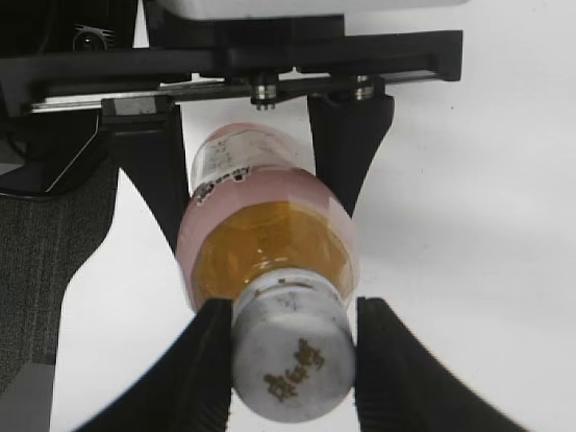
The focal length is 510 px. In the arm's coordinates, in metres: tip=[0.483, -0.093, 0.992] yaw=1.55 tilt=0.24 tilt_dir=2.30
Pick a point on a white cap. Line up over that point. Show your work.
White cap: pixel (291, 331)
Spot straight below the gripper: (296, 338)
Error right in the picture: about -0.003 m
Error up in the picture: about 0.004 m
Picture right, in the arm's axes = (cos(yaw), sin(yaw)) = (cos(1.55), sin(1.55)) = (0.021, 1.000)
Picture up, in the arm's axes = (-sin(yaw), cos(yaw)) = (-1.000, 0.021)
Move = error right * picture right + error up * picture up = -0.003 * (0.021, 1.000) + 0.004 * (-1.000, 0.021) = (-0.004, -0.003) m
New position = tip + move = (0.483, -0.093) + (-0.004, -0.003) = (0.479, -0.096) m
Length of the move = sqrt((-0.004)^2 + (-0.003)^2) = 0.005 m
Lined up before the move (within 0.02 m)? 0.005 < 0.02, so yes
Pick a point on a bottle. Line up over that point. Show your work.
Bottle: pixel (268, 235)
Spot straight below the gripper: (296, 338)
Error right in the picture: about -0.002 m
Error up in the picture: about 0.016 m
Picture right, in the arm's axes = (cos(yaw), sin(yaw)) = (cos(1.55), sin(1.55)) = (0.021, 1.000)
Picture up, in the arm's axes = (-sin(yaw), cos(yaw)) = (-1.000, 0.021)
Move = error right * picture right + error up * picture up = -0.002 * (0.021, 1.000) + 0.016 * (-1.000, 0.021) = (-0.016, -0.002) m
New position = tip + move = (0.483, -0.093) + (-0.016, -0.002) = (0.467, -0.095) m
Length of the move = sqrt((-0.016)^2 + (-0.002)^2) = 0.016 m
Lined up before the move (within 0.02 m)? 0.016 < 0.02, so yes
